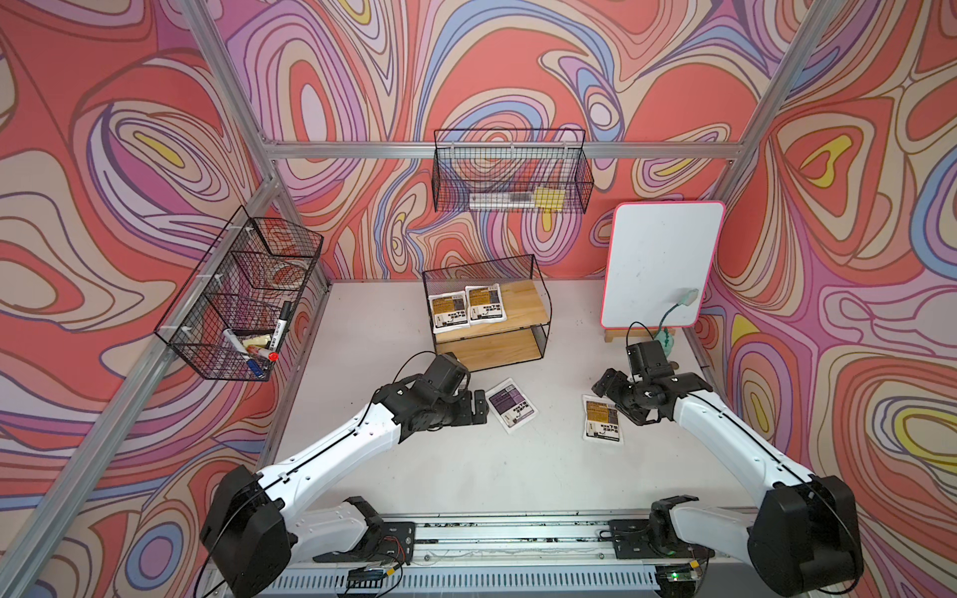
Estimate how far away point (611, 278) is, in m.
0.980
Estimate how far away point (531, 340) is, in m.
1.065
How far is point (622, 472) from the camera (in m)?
0.857
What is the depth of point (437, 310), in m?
0.920
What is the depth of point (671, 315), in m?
0.936
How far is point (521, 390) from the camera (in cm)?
96.2
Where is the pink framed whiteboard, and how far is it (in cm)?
(651, 261), 96.3 cm
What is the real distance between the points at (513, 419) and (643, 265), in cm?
52.9
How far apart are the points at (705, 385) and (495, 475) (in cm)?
48.0
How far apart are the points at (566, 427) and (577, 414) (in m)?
0.044
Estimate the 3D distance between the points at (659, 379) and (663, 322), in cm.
37.5
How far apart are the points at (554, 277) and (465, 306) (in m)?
0.450
